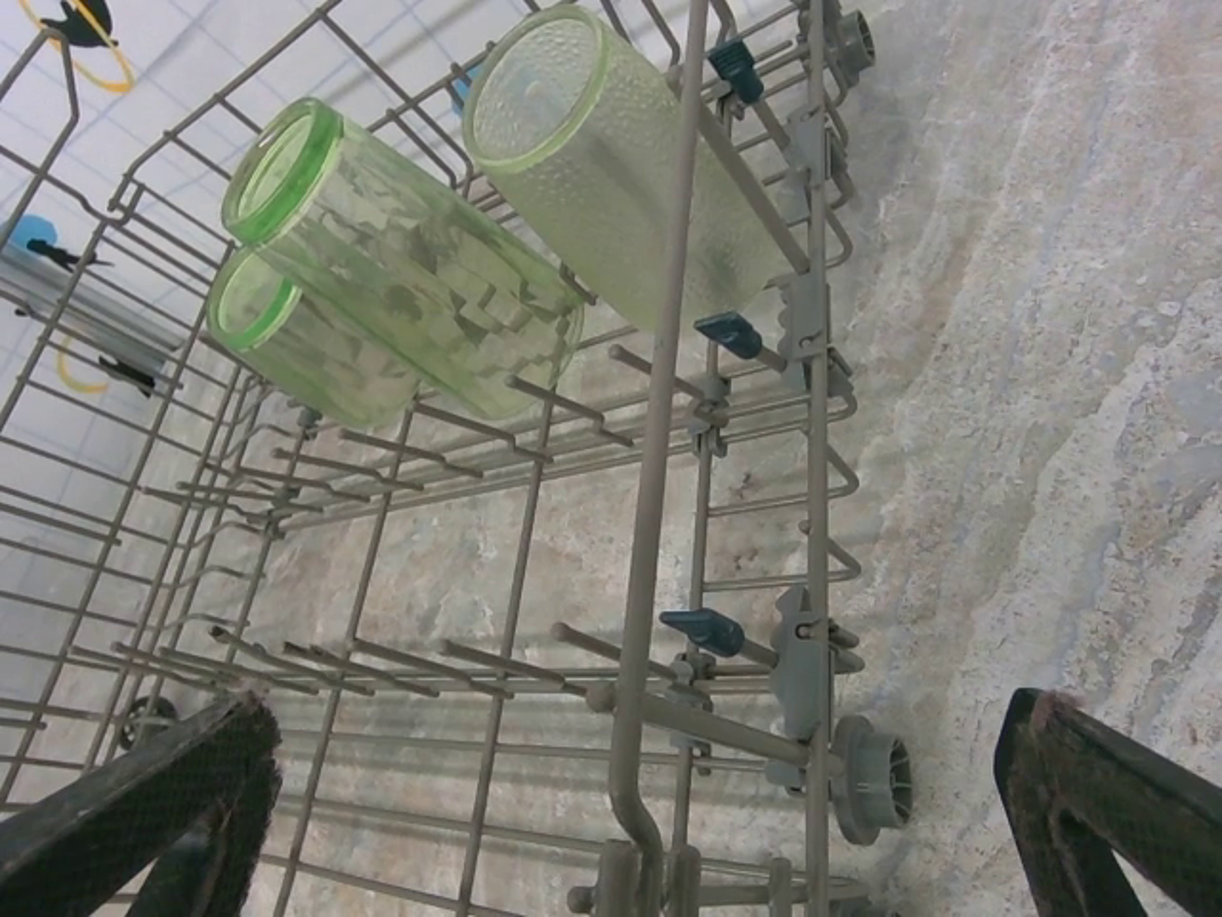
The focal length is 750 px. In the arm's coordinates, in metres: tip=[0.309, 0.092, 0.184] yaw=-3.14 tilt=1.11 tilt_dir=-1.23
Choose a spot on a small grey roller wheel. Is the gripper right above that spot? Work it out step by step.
Small grey roller wheel: pixel (871, 793)
Going straight down, the gripper lands at: (969, 836)
Error right in the picture ≈ -0.017 m
Error up in the picture ≈ 0.010 m
Picture right, in the arm's axes = (cos(yaw), sin(yaw)) = (cos(-3.14), sin(-3.14)) = (-1.000, -0.002)
Picture up, in the arm's axes = (-sin(yaw), cos(yaw)) = (0.002, -1.000)
Move = error right × picture right + error up × picture up = -0.017 × (-1.000, -0.002) + 0.010 × (0.002, -1.000) = (0.017, -0.010) m
Goal = tip + move = (0.309, 0.092) + (0.017, -0.010) = (0.326, 0.082) m
Distance to move = √(0.017² + (-0.010)²) = 0.01972 m
Lined up (within 0.02 m)? 0.01972 < 0.02, so yes
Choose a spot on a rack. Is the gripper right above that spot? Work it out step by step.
Rack: pixel (273, 524)
Going straight down, the gripper lands at: (969, 836)
Error right in the picture ≈ -0.353 m
Error up in the picture ≈ 0.185 m
Picture right, in the arm's axes = (cos(yaw), sin(yaw)) = (cos(-3.14), sin(-3.14)) = (-1.000, -0.002)
Picture up, in the arm's axes = (-sin(yaw), cos(yaw)) = (0.002, -1.000)
Move = error right × picture right + error up × picture up = -0.353 × (-1.000, -0.002) + 0.185 × (0.002, -1.000) = (0.353, -0.184) m
Goal = tip + move = (0.309, 0.092) + (0.353, -0.184) = (0.662, -0.092) m
Distance to move = √(0.353² + (-0.184)²) = 0.398 m
Lined up (within 0.02 m)? 0.398 ≥ 0.02, so no
